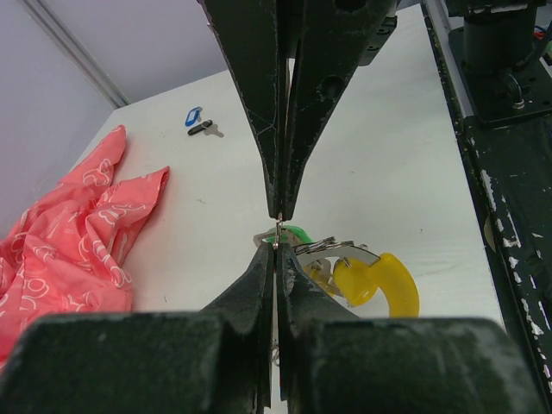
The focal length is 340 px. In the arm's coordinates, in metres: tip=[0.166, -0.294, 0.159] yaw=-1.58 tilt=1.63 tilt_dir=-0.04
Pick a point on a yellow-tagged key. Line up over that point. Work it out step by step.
Yellow-tagged key: pixel (388, 273)
Spot straight below the gripper: (362, 356)
Offset right in the image ≈ 0.041 m
Offset up in the image ≈ 0.000 m
Image right, in the arm's axes = (cos(yaw), sin(yaw)) = (cos(-1.58), sin(-1.58)) = (-0.009, -1.000)
Image up, in the arm's axes = (-sin(yaw), cos(yaw)) = (1.000, -0.009)
Move = offset right · image right + offset up · image up = 0.041 · (-0.009, -1.000) + 0.000 · (1.000, -0.009) = (0.000, -0.041) m
Goal = tip + move = (0.166, -0.294) + (0.000, -0.041) = (0.166, -0.335) m
Length of the move = √(0.000² + (-0.041)²) = 0.041 m
Lined up before the move (within 0.02 m)? 0.041 ≥ 0.02, so no
